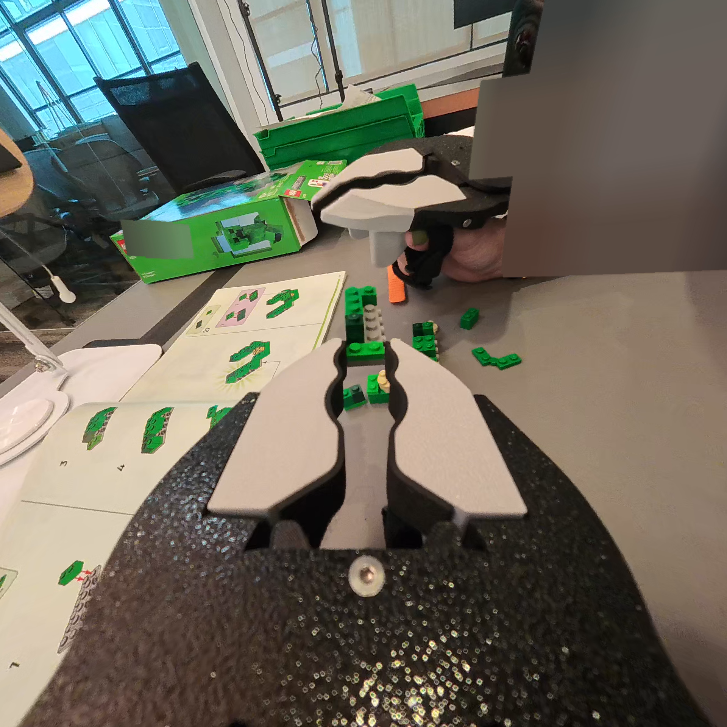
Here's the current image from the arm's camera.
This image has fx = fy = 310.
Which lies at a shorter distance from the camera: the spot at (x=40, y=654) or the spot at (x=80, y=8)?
The spot at (x=40, y=654)

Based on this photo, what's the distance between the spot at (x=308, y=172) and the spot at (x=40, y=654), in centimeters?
55 cm

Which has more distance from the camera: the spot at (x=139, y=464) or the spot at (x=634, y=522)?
The spot at (x=139, y=464)

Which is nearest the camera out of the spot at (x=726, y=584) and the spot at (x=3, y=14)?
The spot at (x=726, y=584)

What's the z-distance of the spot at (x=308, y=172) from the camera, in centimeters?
48 cm

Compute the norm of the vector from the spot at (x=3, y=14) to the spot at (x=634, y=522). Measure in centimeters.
667 cm

